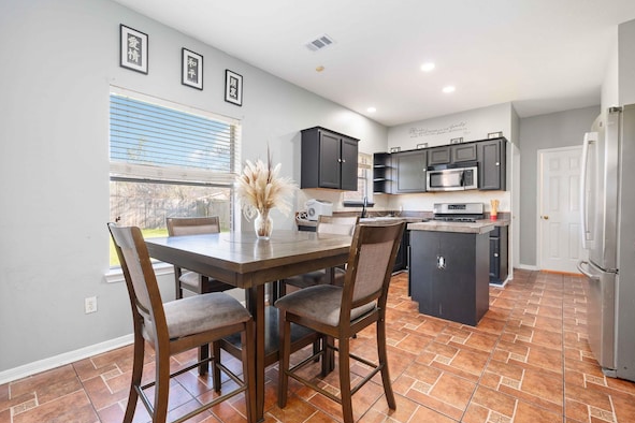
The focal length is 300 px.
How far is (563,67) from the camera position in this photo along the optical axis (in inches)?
138

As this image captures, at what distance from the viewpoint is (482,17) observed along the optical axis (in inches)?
103

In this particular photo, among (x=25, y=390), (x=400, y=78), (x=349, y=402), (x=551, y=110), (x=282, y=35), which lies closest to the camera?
(x=349, y=402)

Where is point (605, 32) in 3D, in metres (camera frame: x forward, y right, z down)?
(2.83, 2.73, -1.70)

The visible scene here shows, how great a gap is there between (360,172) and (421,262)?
2870mm

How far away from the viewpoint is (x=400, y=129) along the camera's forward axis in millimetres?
5924

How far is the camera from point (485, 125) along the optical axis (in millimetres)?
4915

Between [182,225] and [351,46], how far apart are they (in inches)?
95.9

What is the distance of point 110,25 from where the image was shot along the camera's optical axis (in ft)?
7.81

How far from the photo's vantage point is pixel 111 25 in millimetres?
2386

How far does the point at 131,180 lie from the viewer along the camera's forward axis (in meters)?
2.59

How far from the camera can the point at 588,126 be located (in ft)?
15.9

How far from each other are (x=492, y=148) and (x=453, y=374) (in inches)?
149

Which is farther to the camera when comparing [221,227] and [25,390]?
[221,227]

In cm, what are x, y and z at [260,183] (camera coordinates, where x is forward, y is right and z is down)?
(197, -38, -19)

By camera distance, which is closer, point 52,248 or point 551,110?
point 52,248

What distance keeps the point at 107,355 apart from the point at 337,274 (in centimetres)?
184

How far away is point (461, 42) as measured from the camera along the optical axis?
9.81 ft

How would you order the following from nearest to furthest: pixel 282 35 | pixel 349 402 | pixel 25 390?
pixel 349 402, pixel 25 390, pixel 282 35

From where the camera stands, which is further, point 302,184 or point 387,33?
point 302,184

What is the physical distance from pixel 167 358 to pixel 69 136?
1953 millimetres

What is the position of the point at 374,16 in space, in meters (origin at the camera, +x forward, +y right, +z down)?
(2.60, 0.50, -1.70)

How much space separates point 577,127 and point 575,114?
22 centimetres
